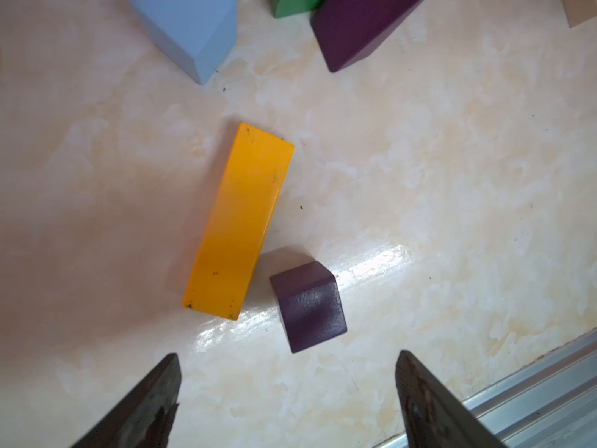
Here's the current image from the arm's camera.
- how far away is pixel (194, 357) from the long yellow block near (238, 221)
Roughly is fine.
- 0.08m
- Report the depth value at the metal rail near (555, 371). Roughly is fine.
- 0.21m
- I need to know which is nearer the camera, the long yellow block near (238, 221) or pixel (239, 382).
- the long yellow block near (238, 221)
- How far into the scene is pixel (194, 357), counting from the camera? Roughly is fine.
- 0.14m
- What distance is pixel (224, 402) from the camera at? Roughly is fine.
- 0.15m
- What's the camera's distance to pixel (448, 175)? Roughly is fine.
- 0.17m
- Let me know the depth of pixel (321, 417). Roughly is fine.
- 0.17m
